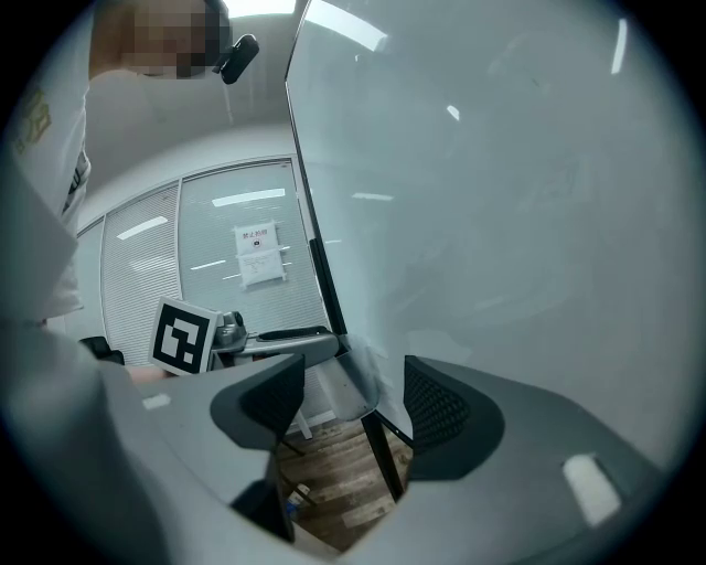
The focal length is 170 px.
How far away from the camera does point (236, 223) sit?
1.11 m

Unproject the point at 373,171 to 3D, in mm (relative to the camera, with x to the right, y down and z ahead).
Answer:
(16, -91, 126)

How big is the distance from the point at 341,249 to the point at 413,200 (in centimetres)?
13.0

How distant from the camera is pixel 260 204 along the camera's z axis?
119.6 cm

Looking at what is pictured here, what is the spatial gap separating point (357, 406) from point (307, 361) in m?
0.10

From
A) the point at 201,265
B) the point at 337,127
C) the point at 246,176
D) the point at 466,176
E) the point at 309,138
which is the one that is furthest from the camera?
the point at 246,176

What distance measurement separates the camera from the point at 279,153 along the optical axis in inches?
50.21

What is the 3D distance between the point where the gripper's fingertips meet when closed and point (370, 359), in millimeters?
117

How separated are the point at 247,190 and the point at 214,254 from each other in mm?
598

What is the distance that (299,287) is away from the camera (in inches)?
48.42

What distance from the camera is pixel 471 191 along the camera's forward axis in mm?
67

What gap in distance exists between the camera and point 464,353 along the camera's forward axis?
9.1cm

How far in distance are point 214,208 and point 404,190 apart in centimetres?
159.3

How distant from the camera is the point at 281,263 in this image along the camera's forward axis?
120.1 cm

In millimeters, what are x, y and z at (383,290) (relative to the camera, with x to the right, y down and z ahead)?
(28, 10, 157)

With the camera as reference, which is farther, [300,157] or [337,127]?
[300,157]

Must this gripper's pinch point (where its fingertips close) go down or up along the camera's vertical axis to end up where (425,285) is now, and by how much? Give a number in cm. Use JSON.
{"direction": "up", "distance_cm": 4.9}

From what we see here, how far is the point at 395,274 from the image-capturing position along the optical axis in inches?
5.36

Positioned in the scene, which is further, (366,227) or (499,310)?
(366,227)

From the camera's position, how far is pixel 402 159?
0.10m

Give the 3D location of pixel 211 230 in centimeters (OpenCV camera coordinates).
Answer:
(-111.0, -38.8, 103.7)

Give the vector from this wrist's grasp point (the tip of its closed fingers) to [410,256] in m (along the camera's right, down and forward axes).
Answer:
(0.048, -0.070, 0.010)

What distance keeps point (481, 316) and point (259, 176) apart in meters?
1.72

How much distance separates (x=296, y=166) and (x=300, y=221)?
57.3 cm

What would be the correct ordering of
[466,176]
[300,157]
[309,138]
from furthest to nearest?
[300,157]
[309,138]
[466,176]

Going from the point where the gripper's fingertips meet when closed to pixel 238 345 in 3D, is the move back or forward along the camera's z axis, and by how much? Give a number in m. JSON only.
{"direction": "forward", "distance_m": 0.022}
